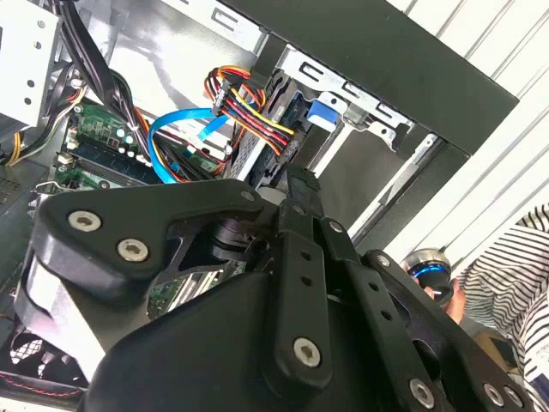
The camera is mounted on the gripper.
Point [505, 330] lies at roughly 75 centimeters from the camera.
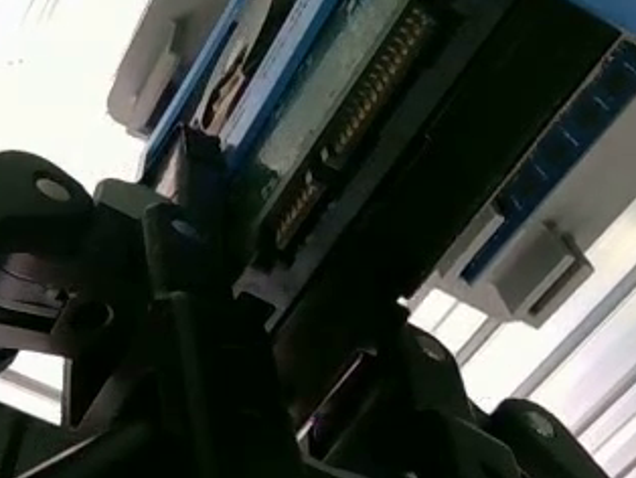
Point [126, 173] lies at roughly 33 centimeters from the camera.
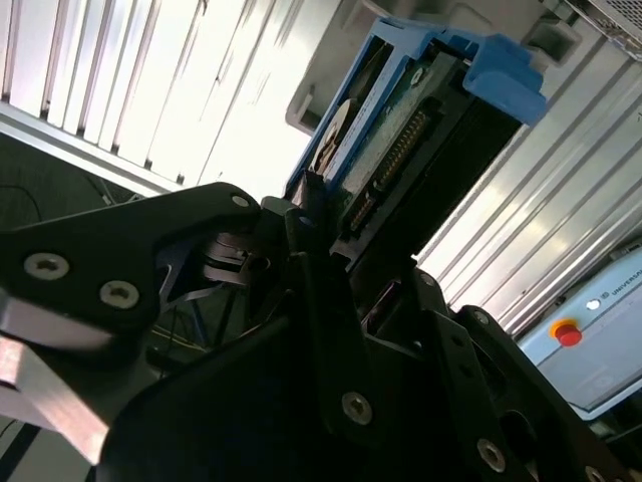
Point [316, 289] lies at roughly 9 centimeters from the camera.
